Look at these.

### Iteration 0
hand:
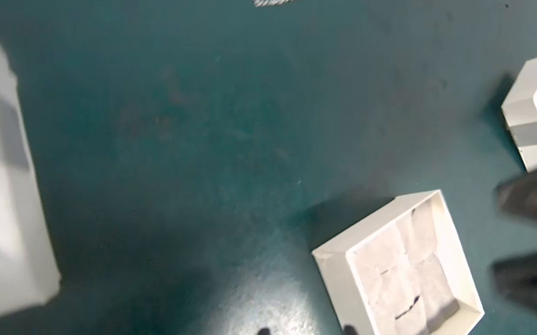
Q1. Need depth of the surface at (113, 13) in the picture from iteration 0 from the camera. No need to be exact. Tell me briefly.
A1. Close to 6 inches.

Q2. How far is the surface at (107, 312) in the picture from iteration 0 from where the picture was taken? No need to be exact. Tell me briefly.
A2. The surface at (107, 312) in the picture from iteration 0 sits about 5 inches away.


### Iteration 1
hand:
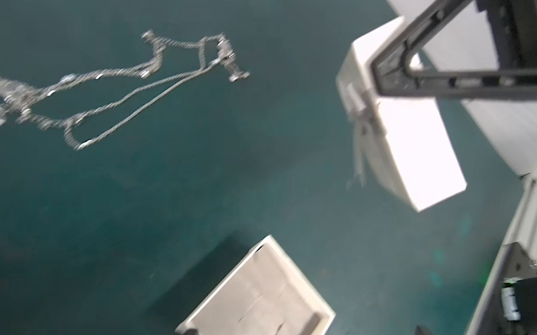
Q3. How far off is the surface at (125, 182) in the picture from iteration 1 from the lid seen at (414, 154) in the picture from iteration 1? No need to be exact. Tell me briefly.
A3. Just about 7 inches.

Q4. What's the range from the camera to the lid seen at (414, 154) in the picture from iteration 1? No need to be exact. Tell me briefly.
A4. About 5 inches from the camera.


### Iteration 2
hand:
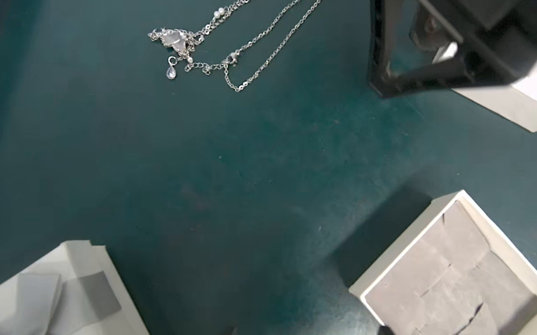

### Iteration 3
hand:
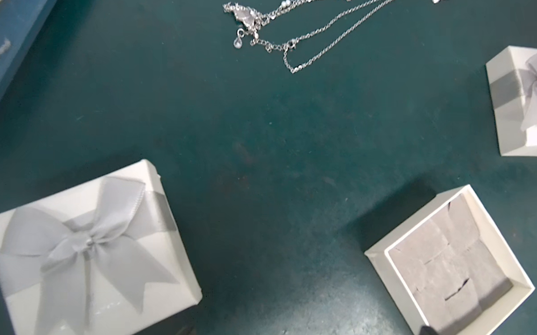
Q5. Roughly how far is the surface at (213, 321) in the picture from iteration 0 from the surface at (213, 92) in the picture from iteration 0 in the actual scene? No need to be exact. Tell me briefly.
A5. approx 4 inches

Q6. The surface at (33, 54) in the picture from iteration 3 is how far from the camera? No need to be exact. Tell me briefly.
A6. Approximately 8 inches.

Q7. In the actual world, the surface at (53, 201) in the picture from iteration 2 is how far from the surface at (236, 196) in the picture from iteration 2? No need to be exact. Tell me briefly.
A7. Close to 4 inches.

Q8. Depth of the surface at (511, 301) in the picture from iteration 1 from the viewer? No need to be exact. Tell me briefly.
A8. Depth: 12 inches.

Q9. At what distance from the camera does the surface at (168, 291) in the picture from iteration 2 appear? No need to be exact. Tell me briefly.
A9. It's about 7 inches away.

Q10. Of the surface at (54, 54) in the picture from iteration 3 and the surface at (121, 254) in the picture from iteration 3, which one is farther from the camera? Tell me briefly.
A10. My answer is the surface at (54, 54) in the picture from iteration 3.

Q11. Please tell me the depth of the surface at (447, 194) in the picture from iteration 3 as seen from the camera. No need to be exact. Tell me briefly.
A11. 7 inches or so.

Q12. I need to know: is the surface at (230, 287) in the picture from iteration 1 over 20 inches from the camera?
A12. No

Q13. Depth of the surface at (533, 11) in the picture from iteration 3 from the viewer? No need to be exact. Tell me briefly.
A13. Approximately 10 inches.

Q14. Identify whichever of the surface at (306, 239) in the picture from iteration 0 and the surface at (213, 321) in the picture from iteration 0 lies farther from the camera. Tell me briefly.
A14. The more distant is the surface at (306, 239) in the picture from iteration 0.

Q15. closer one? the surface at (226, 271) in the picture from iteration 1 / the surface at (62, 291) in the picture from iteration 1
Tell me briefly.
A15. The surface at (62, 291) in the picture from iteration 1 is the nearer one.

